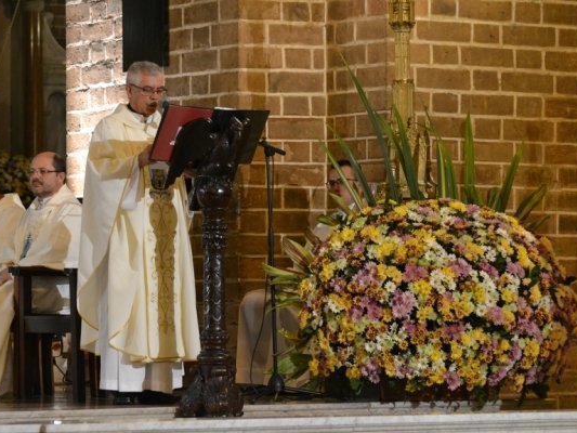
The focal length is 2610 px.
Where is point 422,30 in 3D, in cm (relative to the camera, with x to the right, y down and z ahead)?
(83, -115, 1616)

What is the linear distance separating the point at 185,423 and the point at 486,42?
6.72m

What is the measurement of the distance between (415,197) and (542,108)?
13.5 feet

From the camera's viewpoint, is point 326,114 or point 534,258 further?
point 326,114

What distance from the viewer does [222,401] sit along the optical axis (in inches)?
436

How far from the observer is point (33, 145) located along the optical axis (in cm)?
2811

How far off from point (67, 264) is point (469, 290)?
408 cm

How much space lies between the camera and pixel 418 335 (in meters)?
11.7

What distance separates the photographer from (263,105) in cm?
1628

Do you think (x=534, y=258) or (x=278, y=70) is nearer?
(x=534, y=258)

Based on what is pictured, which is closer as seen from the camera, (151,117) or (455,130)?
(151,117)

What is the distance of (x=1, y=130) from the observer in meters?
28.5

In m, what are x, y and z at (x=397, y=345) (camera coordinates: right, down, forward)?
(0.49, 0.59, 11.80)

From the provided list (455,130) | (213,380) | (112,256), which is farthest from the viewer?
(455,130)

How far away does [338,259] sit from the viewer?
1211 cm

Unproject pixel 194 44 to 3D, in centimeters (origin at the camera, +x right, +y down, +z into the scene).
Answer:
(-61, -111, 1681)

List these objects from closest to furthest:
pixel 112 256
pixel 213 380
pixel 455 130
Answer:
pixel 213 380, pixel 112 256, pixel 455 130

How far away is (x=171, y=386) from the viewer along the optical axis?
13.5 m

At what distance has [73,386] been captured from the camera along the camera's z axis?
556 inches

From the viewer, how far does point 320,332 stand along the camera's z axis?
39.7 feet

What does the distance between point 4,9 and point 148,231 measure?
1540 centimetres

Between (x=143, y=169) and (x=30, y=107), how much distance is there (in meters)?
14.9

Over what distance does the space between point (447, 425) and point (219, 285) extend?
1.30 meters
